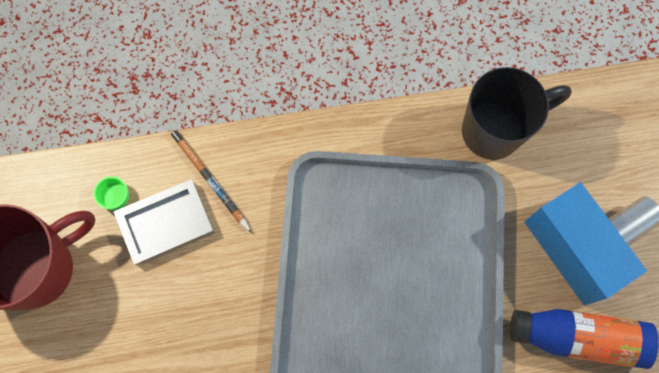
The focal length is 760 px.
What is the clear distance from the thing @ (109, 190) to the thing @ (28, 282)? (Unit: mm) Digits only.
20
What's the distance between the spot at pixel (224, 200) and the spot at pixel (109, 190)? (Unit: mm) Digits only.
117
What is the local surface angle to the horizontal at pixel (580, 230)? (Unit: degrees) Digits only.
0
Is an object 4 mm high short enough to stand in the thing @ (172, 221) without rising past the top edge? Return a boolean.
true
